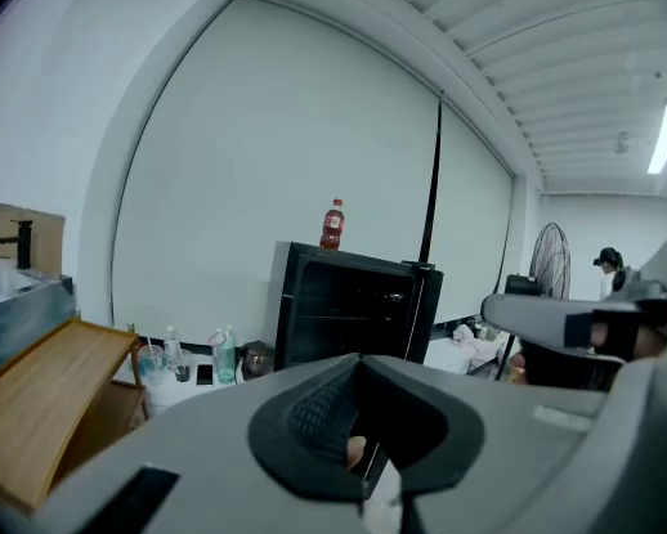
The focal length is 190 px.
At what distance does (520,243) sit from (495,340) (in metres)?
1.393

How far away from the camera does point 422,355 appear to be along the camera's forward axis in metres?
0.493

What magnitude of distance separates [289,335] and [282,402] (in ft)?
1.166

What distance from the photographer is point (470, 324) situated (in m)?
1.939

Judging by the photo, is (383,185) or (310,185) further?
(383,185)

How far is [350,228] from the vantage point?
3.361 feet

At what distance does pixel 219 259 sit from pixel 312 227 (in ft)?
1.472

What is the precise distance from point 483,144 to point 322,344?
2615 millimetres

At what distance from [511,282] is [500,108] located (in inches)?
80.64

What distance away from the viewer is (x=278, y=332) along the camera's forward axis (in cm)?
39.4

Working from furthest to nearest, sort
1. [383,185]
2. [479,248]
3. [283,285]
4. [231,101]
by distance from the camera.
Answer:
1. [479,248]
2. [383,185]
3. [231,101]
4. [283,285]

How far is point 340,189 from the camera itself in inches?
38.31

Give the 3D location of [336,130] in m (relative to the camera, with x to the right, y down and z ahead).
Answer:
(0.005, -0.738, 0.917)

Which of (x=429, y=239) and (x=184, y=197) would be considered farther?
(x=429, y=239)

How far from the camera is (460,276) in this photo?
1.570m

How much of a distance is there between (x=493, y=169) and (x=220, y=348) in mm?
3050

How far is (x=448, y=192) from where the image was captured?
1.354 metres

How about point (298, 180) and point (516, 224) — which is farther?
point (516, 224)

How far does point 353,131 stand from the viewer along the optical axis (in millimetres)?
955

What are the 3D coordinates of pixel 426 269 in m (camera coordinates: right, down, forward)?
(0.256, 0.008, 0.496)

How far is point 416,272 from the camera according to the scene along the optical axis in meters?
0.511

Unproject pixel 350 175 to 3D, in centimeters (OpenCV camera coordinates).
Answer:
(8.8, -49.7, 98.6)

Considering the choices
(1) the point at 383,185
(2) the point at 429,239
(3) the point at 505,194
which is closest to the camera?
(1) the point at 383,185
